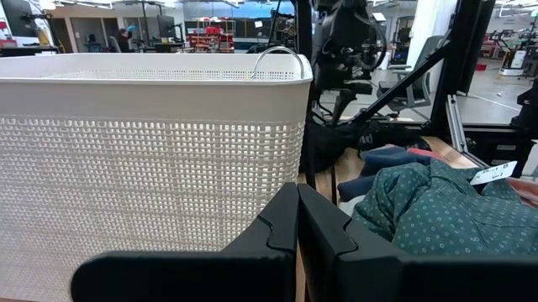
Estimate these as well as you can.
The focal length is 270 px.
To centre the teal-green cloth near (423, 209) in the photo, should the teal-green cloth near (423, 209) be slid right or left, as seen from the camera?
left
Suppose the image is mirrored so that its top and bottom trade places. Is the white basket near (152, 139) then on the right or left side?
left
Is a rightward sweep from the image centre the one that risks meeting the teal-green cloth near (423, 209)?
yes
